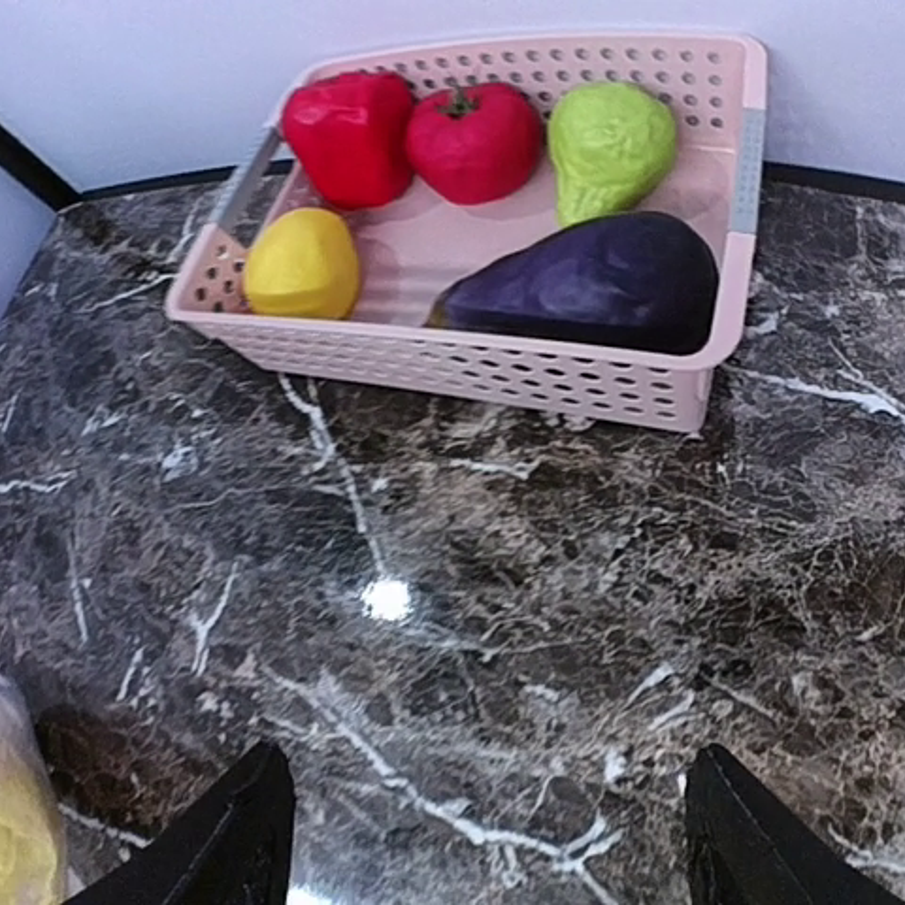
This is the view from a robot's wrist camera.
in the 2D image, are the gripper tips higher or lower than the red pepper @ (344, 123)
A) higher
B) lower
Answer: B)
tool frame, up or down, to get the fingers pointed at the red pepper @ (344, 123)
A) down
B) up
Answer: B)
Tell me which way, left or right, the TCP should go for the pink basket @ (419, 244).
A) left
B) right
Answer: A)
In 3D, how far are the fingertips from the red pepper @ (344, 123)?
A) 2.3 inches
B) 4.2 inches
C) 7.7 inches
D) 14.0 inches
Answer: D)
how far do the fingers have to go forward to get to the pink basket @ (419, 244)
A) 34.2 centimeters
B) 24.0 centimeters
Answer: A)
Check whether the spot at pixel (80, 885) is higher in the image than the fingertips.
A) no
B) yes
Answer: A)
